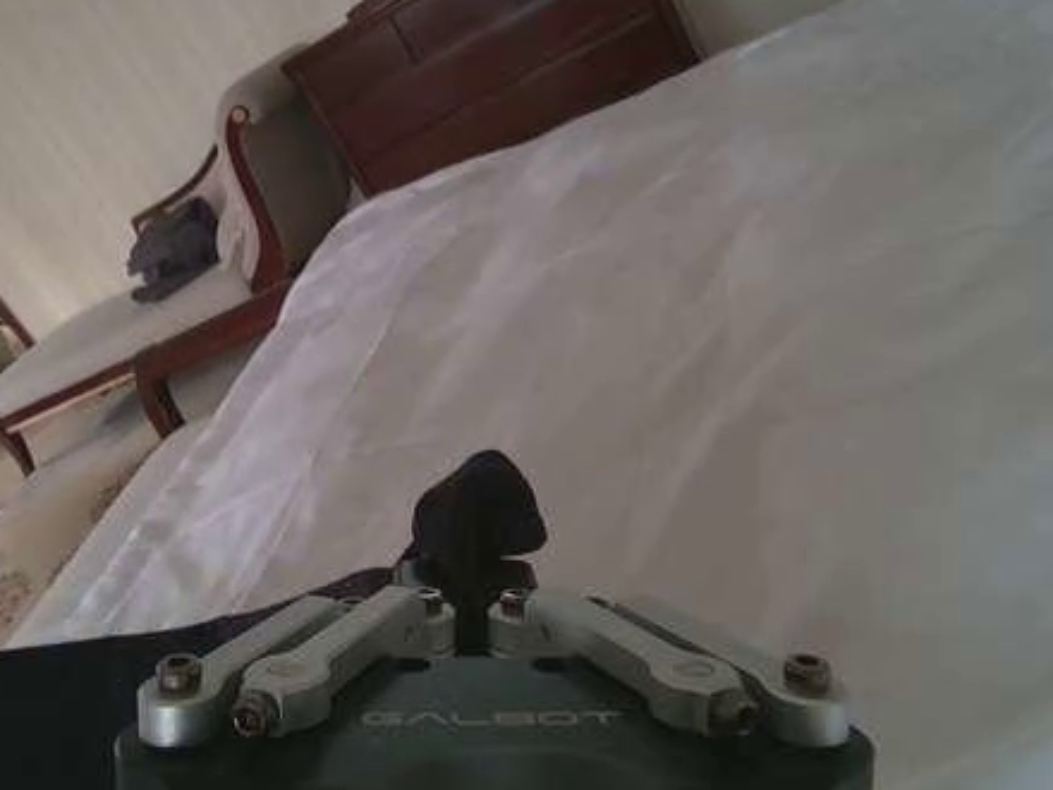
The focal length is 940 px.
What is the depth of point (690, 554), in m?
0.509
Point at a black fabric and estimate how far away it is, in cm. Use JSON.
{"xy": [175, 245], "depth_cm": 340.7}
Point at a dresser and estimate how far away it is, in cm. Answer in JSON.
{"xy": [537, 20], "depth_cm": 278.3}
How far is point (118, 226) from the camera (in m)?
4.079
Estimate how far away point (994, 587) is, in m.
0.402
